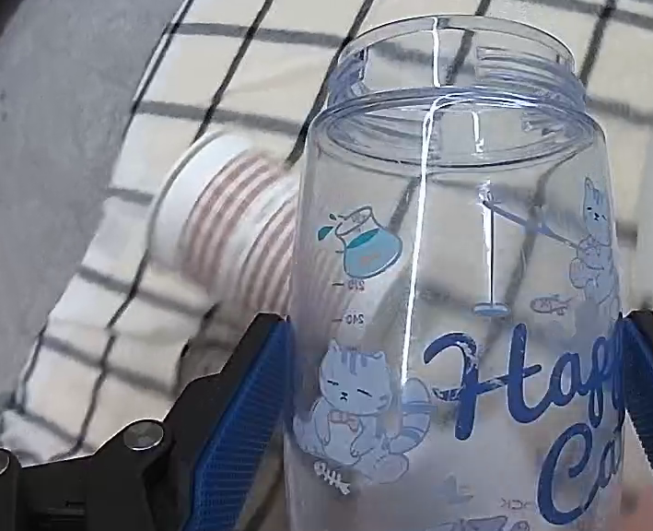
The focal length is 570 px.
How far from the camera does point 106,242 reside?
31.2 cm

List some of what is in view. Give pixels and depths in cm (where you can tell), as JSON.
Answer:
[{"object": "clear cup", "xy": [457, 372]}, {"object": "houndstooth paper cup", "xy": [227, 225], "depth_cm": 21.0}]

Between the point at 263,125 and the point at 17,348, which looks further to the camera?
the point at 17,348

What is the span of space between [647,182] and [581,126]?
113mm

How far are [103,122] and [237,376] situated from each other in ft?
3.446

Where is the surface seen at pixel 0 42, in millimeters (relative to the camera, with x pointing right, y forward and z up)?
(-899, 1245, 524)

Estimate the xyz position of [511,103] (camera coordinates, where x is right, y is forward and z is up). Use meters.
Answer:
(0.034, 0.098, 0.030)

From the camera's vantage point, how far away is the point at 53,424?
0.307m

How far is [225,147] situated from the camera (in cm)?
22.1

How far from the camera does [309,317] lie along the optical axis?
0.108 m

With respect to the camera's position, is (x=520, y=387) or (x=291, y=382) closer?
(x=520, y=387)

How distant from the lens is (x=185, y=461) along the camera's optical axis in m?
0.080

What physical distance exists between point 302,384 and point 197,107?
0.236m

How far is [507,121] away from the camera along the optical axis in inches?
3.81

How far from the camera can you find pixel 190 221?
21.3 centimetres

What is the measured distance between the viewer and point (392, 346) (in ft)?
0.308

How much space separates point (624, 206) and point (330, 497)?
0.186m

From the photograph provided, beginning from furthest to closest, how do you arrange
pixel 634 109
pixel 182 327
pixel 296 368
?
pixel 182 327 > pixel 634 109 > pixel 296 368
